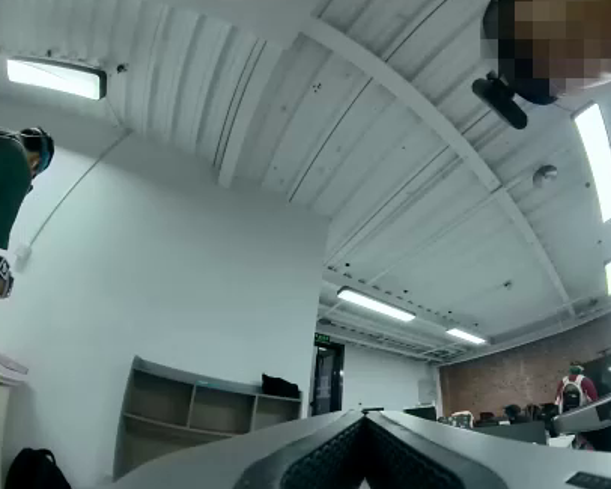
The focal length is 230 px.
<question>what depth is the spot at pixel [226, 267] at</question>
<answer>60.6in.</answer>
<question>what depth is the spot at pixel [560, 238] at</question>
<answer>63.6in.</answer>
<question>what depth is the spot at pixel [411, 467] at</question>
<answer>1.9in.</answer>
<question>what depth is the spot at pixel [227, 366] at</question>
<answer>46.0in.</answer>
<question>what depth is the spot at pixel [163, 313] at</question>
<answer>47.5in.</answer>
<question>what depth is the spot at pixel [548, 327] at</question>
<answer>108.1in.</answer>
